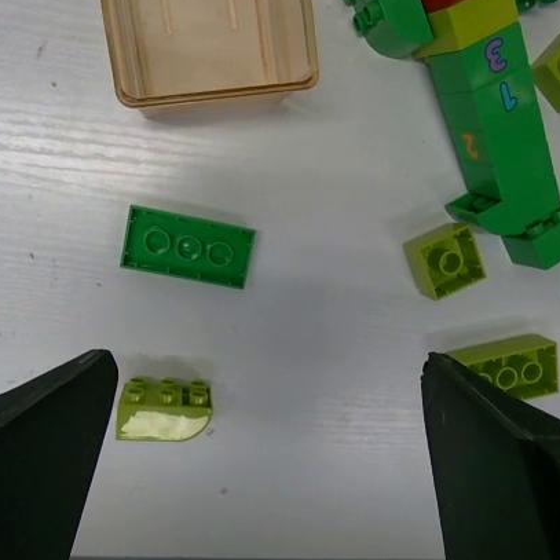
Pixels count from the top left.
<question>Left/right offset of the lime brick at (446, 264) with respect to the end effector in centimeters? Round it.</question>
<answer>10 cm to the right</answer>
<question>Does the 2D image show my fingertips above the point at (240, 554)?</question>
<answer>yes</answer>
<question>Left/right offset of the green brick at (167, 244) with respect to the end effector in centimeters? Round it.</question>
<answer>5 cm to the left</answer>
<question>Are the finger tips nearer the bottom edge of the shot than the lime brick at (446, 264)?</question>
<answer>yes</answer>
